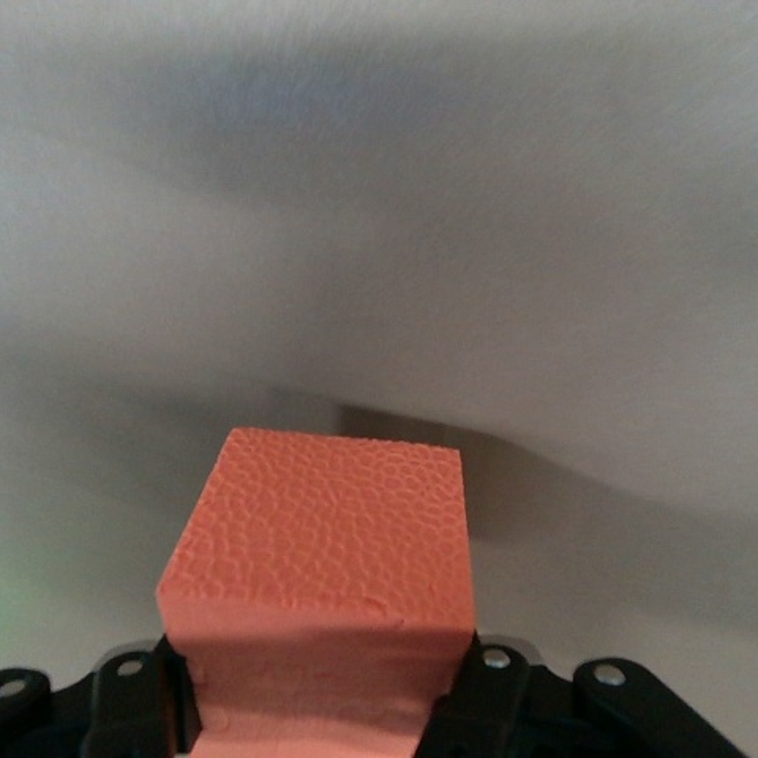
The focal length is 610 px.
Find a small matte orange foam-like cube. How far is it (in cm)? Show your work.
Location: (318, 591)
Endpoints: (158, 592), (471, 592)
Size in pixels = 471 - 158 = 313 px
Real size ~ 5.9 cm
Depth = focal length * real size / size in pixels = 610 * 5.9 / 313 = 11.5 cm
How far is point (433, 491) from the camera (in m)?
0.137
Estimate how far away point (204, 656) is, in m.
0.119
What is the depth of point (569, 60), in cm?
12.9
